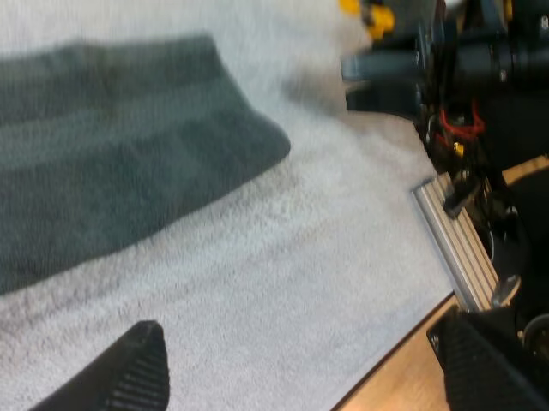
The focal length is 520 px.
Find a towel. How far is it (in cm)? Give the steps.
Location: (111, 181)
Edge pixels: (78, 45), (150, 234)
Apparent size = sqrt((150 - 78)^2 + (234 - 45)^2) = 202 px
Actual size ≈ 14.2 cm
Distance from the camera = focal length * actual size / apparent size = 520 * 14.2 / 202 = 36.6 cm
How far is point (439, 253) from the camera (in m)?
0.597
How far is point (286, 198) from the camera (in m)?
0.460
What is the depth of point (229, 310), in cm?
38.1
